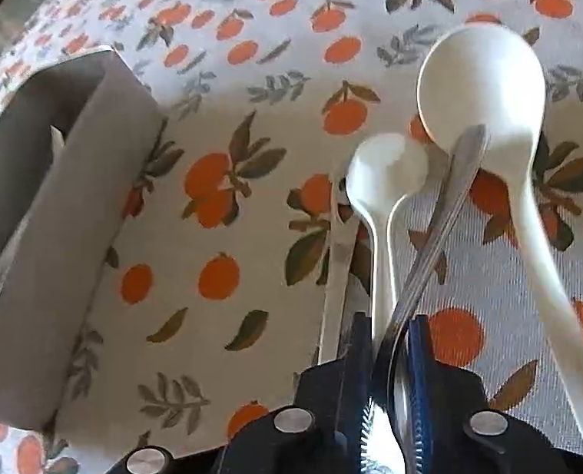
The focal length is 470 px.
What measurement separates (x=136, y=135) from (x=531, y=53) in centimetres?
20.5

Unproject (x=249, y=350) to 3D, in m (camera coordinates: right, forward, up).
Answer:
(-0.017, 0.182, -0.044)

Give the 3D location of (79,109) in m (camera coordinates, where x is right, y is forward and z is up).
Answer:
(-0.158, 0.313, 0.088)

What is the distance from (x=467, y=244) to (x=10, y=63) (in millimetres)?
601

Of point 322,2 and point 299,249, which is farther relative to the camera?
point 322,2

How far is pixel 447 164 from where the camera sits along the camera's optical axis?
175 millimetres

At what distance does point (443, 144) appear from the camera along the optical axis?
0.580ft

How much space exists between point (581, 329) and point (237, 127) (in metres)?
0.189

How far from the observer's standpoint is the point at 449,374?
0.094m

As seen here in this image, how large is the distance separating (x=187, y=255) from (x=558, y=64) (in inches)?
7.66

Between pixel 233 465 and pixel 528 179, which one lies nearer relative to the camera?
pixel 233 465

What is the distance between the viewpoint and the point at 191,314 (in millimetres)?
202

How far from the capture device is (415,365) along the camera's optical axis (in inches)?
3.88

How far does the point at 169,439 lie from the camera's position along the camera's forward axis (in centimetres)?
17.8

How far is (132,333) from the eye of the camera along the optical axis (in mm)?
212

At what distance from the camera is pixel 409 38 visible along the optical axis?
0.227 metres

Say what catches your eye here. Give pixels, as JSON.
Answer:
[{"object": "metal fork", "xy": [431, 249]}]

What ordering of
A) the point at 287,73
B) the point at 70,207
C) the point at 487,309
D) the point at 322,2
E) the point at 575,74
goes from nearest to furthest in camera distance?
1. the point at 487,309
2. the point at 575,74
3. the point at 70,207
4. the point at 287,73
5. the point at 322,2
